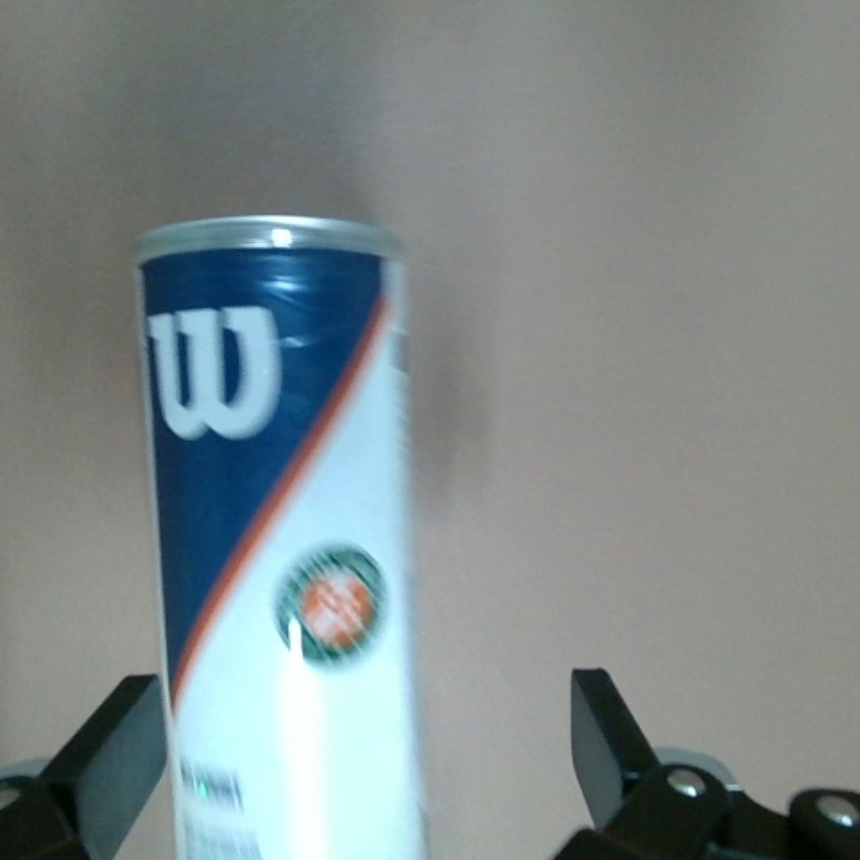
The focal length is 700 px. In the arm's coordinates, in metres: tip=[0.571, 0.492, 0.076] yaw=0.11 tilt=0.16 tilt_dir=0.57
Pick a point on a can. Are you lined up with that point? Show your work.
Can: pixel (269, 312)
Going straight down, the gripper lands at: (369, 685)
Offset right in the picture ≈ -0.020 m
Offset up in the picture ≈ 0.085 m
Picture right, in the arm's axes = (cos(yaw), sin(yaw)) = (cos(0.11), sin(0.11)) = (0.994, 0.110)
Picture up, in the arm's axes = (-sin(yaw), cos(yaw)) = (-0.110, 0.994)
Move = offset right × picture right + offset up × picture up = -0.020 × (0.994, 0.110) + 0.085 × (-0.110, 0.994) = (-0.029, 0.082) m
New position = tip + move = (0.571, 0.492) + (-0.029, 0.082) = (0.542, 0.574) m
Length of the move = √((-0.029)² + 0.082²) = 0.087 m
Lined up (within 0.02 m)? 0.087 ≥ 0.02, so no
